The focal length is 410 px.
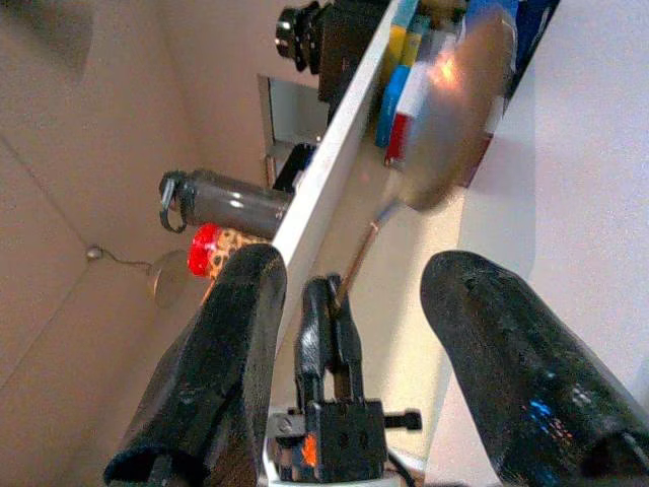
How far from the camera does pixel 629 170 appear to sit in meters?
0.281

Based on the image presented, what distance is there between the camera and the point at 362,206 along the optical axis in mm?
880

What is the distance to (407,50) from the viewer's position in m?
0.873

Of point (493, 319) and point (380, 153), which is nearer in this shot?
point (493, 319)

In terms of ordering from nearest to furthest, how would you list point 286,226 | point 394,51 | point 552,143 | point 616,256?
point 616,256 → point 552,143 → point 286,226 → point 394,51

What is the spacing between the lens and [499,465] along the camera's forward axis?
2.67 inches

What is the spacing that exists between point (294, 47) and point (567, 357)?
113.7 centimetres

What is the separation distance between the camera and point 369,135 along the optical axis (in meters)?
0.959

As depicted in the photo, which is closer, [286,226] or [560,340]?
[560,340]

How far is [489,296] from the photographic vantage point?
2.93 inches

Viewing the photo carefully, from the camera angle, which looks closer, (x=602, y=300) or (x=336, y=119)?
(x=602, y=300)

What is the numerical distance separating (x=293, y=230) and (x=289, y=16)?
71.5 cm

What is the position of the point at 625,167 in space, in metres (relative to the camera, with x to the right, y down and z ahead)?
(0.212, -0.050, 0.287)

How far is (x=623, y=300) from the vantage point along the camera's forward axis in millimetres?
253

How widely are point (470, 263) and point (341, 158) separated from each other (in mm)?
683

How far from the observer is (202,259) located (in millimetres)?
626

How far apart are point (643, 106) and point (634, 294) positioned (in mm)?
138

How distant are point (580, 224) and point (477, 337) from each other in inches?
12.59

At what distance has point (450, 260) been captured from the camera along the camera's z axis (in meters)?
0.093

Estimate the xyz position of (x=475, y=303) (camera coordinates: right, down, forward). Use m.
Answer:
(0.028, 0.012, 0.076)

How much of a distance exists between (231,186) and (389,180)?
364mm

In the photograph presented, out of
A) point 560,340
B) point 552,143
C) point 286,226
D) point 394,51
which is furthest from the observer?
point 394,51

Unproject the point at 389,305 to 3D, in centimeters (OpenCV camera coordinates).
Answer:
(12.4, 12.8, 78.3)
